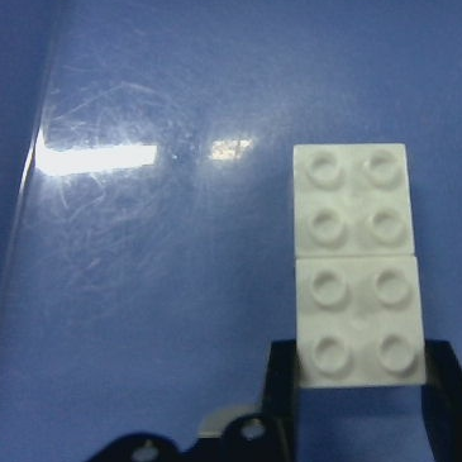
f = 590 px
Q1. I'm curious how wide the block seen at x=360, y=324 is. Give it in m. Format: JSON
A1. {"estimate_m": 0.031}

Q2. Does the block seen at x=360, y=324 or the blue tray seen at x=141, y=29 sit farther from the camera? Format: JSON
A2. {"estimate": "blue tray"}

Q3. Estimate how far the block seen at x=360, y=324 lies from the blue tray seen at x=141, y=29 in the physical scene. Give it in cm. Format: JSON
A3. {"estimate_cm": 12.0}

